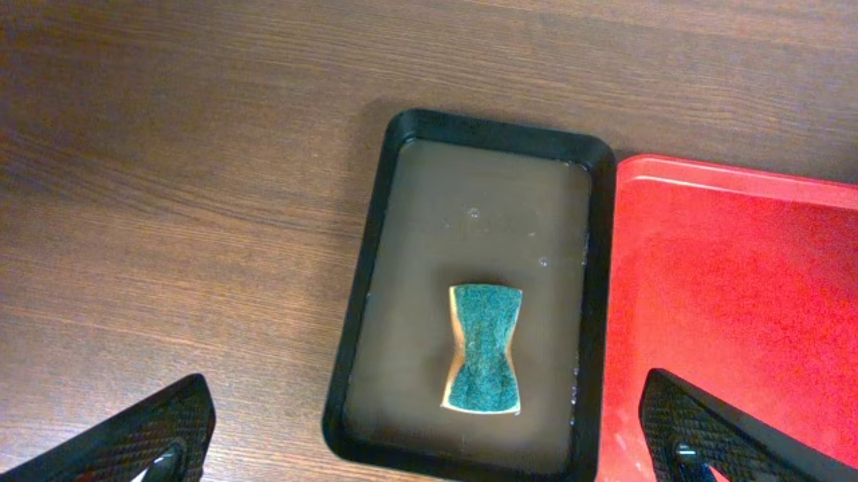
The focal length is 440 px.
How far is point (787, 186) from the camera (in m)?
0.375
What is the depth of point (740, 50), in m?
0.429
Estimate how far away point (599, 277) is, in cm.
34.0
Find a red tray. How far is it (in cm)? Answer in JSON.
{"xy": [733, 307], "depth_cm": 35.5}
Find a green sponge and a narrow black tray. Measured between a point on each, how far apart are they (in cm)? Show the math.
Green sponge: at (480, 392), depth ~ 30.4 cm
Narrow black tray: at (418, 125), depth ~ 37.9 cm
Offset in the image plane ~ 21.2 cm
Depth offset = 37.9 - 30.4 = 7.5 cm
Distance = sqrt(offset in the image plane**2 + depth offset**2) = sqrt(21.2**2 + 7.5**2) = 22.5 cm
